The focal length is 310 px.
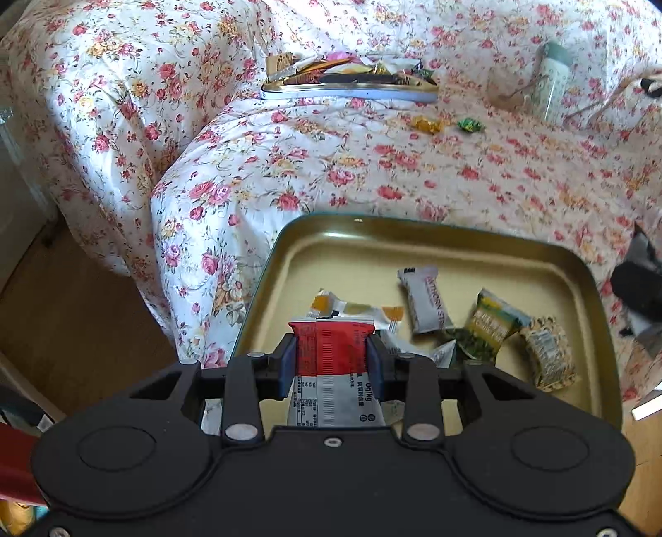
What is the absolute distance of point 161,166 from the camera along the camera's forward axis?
401 millimetres

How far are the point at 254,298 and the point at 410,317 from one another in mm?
122

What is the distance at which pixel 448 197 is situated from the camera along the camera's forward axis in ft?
1.001

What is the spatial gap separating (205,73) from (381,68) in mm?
291

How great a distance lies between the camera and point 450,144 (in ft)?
1.230

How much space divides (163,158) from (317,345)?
40.7 cm

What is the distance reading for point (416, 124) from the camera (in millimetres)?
394

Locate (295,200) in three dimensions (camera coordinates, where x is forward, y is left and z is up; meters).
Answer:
(0.303, 0.039, 0.069)

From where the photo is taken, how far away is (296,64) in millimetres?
433

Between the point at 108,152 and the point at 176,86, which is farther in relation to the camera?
the point at 176,86

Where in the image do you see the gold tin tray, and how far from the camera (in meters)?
(579, 285), 0.240 meters

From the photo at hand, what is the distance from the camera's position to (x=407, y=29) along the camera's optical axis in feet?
1.566

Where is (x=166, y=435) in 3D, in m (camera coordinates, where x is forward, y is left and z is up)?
(0.053, 0.037, -0.037)

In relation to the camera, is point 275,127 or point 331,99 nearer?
point 275,127

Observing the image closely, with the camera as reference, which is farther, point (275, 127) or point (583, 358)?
point (275, 127)

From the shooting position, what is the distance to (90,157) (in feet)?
0.920

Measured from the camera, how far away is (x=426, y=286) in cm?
24.7

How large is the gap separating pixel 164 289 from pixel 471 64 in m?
0.710
